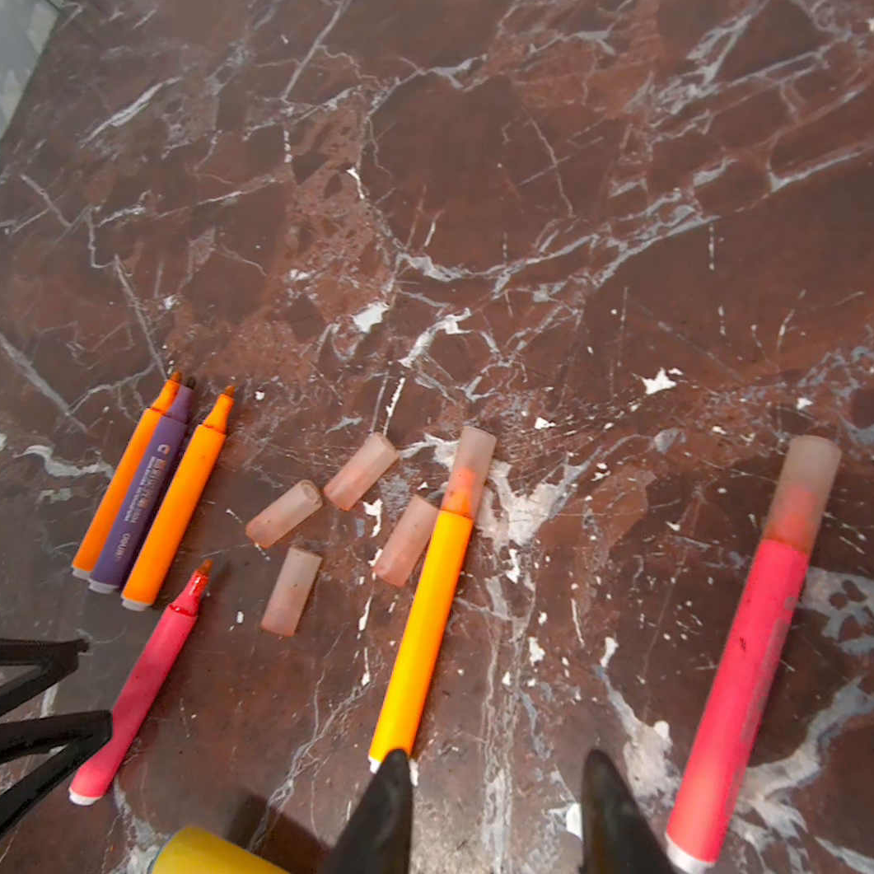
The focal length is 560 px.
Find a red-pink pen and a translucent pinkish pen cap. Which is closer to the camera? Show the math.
Red-pink pen: at (137, 708), depth: about 27.6 cm
Translucent pinkish pen cap: at (813, 457), depth: about 18.3 cm
Depths: 18.3 < 27.6
Closer: translucent pinkish pen cap
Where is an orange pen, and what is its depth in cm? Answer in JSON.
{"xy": [181, 498], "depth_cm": 30.2}
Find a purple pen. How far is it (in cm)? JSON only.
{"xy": [165, 446], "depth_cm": 32.2}
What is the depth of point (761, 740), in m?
0.18
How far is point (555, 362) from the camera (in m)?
0.25
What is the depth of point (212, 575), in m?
0.29
